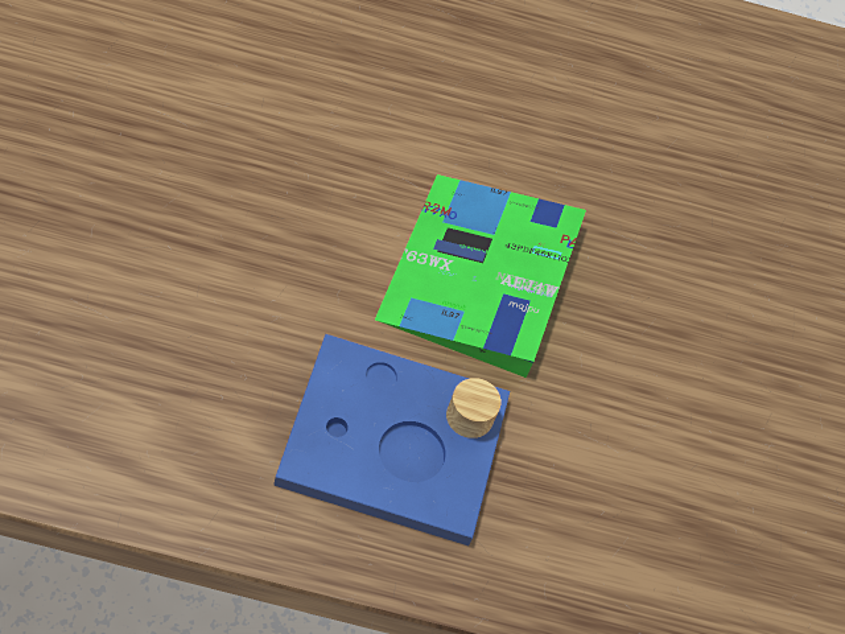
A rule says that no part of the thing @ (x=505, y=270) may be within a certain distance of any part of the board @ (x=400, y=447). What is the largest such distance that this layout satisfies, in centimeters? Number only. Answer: 2
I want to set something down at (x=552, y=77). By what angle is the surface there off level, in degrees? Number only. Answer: 0
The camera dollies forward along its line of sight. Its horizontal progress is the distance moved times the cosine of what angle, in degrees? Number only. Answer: 57
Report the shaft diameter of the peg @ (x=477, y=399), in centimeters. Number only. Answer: 3
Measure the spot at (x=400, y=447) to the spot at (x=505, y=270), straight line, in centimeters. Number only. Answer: 15
